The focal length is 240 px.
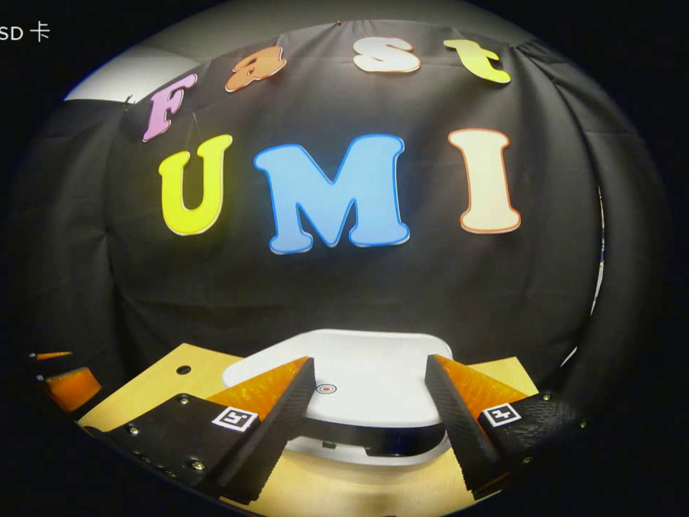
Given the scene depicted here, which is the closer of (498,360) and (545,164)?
(545,164)

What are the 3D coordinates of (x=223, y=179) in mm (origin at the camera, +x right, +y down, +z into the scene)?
(-314, -225, 496)

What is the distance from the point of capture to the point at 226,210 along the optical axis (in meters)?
0.518

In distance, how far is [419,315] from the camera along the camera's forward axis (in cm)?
52.9

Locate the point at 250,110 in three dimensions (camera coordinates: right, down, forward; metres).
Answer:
(-0.264, -0.438, 0.444)

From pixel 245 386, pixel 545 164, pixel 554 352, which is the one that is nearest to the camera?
pixel 245 386

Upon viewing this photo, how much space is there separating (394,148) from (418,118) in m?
0.111

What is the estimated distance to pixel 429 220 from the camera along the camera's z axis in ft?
1.557

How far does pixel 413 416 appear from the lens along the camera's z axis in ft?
0.334

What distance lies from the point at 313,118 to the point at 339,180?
0.195 metres

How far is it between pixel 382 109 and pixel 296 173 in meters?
0.262

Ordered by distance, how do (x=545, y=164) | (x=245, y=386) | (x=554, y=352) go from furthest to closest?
(x=554, y=352)
(x=545, y=164)
(x=245, y=386)

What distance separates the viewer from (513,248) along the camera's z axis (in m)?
0.451

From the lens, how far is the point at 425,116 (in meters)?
0.413

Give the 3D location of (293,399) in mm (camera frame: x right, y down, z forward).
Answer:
(-29, 82, 97)

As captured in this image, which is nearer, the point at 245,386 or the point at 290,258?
the point at 245,386

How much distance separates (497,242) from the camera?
0.457 m

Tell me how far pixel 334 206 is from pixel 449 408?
0.470 m

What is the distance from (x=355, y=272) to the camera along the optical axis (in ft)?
1.722

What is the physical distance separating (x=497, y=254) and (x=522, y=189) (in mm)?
200

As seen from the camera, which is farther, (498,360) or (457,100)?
(498,360)

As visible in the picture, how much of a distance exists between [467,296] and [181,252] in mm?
799

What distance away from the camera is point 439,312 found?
51.9 centimetres
